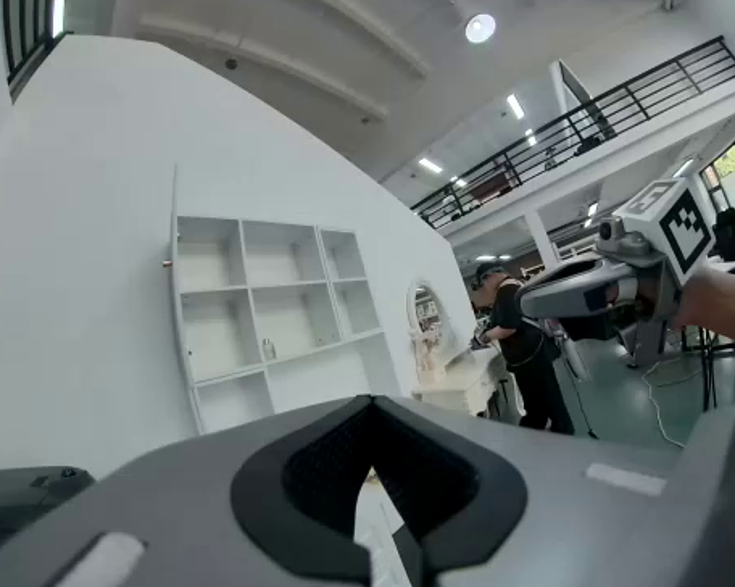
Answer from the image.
Q1. i need the depth for point x=187, y=426
Give it in feet.
A1. 2.6 ft.

Q2. What is the distance between point x=187, y=426 and point x=271, y=73, measured point to point? Give it in feet.
A2. 16.7 ft.

Q3. How much distance separates the camera from point x=413, y=247? Give it in feet.
A3. 7.6 ft.

Q4. Which one's further back, point x=170, y=133 or point x=431, y=245?
A4. Point x=431, y=245.

Q5. Find the distance between point x=216, y=341 and the camera. Give it in feet.
A5. 3.2 ft.

Q6. Give the depth of point x=397, y=147 relative to the camera. Give it in feet.
A6. 16.4 ft.

Q7. What depth does the camera see point x=271, y=73 at? Give it in feet.
A7. 10.4 ft.

Q8. how far apart point x=397, y=147 and point x=216, y=341
Give it in feet.
A8. 18.1 ft.

